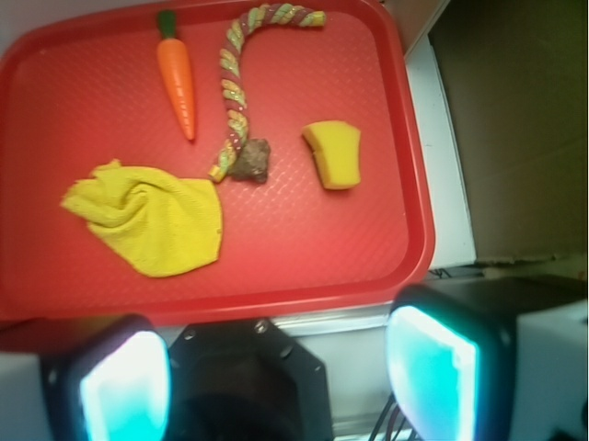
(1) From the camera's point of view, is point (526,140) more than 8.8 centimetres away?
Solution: yes
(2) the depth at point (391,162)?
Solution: Maybe 28 centimetres.
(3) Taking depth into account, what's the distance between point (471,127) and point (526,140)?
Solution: They're about 7 centimetres apart.
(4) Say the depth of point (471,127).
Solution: I'd say 26 centimetres.
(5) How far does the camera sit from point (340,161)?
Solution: About 24 centimetres.
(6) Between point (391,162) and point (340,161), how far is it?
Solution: ~6 centimetres
